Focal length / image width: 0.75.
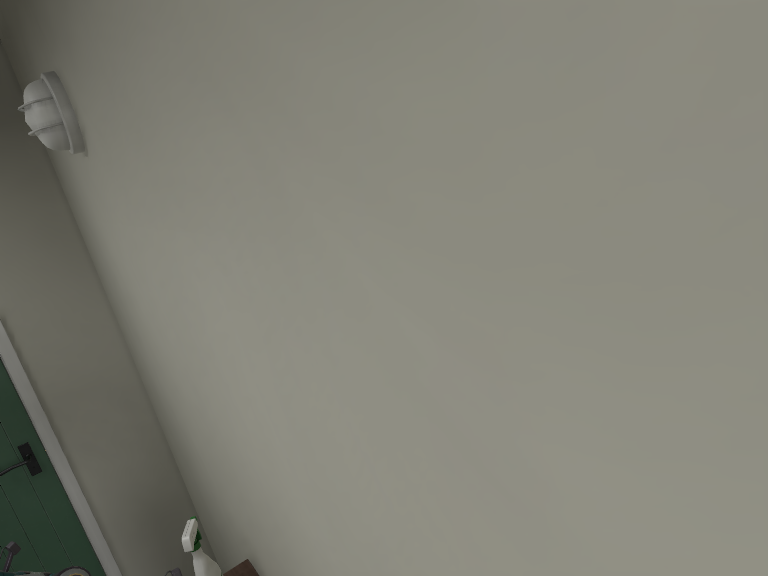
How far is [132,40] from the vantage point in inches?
30.11

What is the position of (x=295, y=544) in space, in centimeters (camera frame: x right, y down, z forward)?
(-16.9, 49.0, 111.0)

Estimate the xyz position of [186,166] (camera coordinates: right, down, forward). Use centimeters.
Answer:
(-26.3, -16.2, 77.3)

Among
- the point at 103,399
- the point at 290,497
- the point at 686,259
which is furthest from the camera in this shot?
the point at 103,399

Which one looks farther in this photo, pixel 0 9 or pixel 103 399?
pixel 103 399

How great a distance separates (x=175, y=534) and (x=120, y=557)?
0.25 meters

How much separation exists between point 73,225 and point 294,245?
2.28 m

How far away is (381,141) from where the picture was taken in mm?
377

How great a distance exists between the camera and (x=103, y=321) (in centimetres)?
257.2

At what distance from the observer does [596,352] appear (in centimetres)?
29.0

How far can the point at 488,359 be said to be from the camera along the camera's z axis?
36.8cm

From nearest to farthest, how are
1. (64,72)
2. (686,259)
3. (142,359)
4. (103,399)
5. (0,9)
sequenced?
(686,259) → (64,72) → (0,9) → (142,359) → (103,399)

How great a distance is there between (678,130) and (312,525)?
873 millimetres

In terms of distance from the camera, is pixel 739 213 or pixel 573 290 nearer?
pixel 739 213

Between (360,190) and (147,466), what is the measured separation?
2727 mm

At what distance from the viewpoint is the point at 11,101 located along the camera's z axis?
2.30 m

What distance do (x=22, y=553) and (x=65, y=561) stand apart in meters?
0.18

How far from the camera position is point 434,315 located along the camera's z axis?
1.317 ft

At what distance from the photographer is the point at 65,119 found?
1.38 metres

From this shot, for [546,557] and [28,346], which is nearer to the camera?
[546,557]

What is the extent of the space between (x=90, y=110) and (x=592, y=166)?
123.1 cm

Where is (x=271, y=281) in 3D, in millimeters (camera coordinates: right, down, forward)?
(-128, -7, 660)

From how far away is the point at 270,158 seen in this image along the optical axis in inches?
21.05
